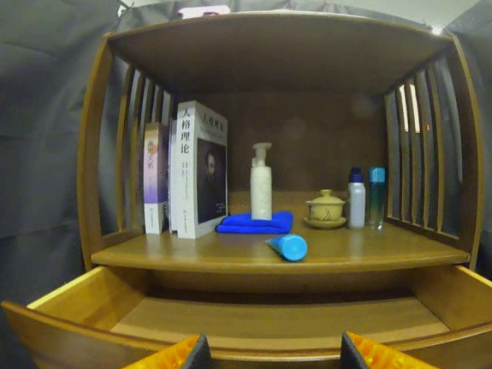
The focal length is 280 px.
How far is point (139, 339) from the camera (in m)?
0.173
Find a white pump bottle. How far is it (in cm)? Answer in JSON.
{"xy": [259, 171], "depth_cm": 56.2}
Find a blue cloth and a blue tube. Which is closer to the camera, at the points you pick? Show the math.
Blue cloth: at (236, 223), depth ≈ 52.7 cm
Blue tube: at (289, 246), depth ≈ 33.4 cm
Depths: 33.4 < 52.7
Closer: blue tube
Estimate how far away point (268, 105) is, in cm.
63.8
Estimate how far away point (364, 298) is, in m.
0.452
